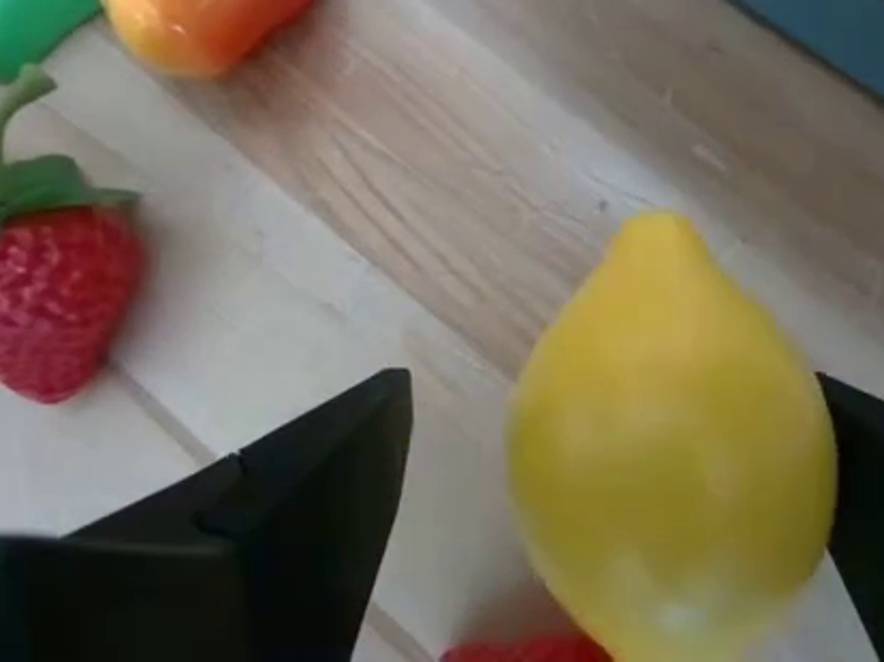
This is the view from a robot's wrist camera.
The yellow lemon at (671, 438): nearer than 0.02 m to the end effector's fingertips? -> no
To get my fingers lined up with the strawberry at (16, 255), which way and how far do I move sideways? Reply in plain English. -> Probably 0.087 m to the left.
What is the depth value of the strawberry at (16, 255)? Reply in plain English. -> 0.101 m or so.
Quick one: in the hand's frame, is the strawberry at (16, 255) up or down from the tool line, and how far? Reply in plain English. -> About 0.023 m up.
